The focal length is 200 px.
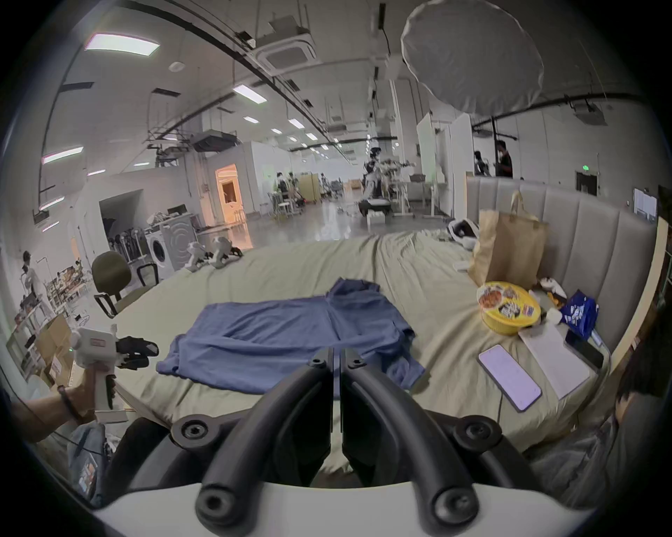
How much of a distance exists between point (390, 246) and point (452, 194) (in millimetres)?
3028

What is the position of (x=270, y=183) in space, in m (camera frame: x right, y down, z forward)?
(-2.506, -3.253, 6.887)

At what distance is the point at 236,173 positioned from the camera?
6.327 meters

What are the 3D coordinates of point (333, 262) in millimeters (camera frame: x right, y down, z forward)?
(-14, -29, 864)

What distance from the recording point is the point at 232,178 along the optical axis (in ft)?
21.074

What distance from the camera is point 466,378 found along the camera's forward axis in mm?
285

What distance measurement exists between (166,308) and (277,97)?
7.500 metres

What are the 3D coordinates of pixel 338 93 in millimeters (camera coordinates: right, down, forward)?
(78, -6642, 5611)

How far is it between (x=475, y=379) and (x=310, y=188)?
7183mm

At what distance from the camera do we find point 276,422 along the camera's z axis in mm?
52

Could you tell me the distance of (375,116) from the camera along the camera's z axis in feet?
18.755

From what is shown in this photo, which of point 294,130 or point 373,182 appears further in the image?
point 294,130

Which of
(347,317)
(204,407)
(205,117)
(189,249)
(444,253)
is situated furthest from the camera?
(205,117)

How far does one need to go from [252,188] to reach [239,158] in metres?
1.335

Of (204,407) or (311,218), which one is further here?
(311,218)

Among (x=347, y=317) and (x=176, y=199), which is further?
(x=176, y=199)

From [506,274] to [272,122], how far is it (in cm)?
832.2

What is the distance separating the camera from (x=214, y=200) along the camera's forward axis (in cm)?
665.6

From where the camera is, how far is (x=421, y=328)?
0.435m

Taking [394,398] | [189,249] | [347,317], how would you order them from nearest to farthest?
[394,398]
[347,317]
[189,249]

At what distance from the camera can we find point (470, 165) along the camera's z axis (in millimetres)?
2062

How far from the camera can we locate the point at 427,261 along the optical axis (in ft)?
2.470

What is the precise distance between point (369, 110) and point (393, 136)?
1451 mm
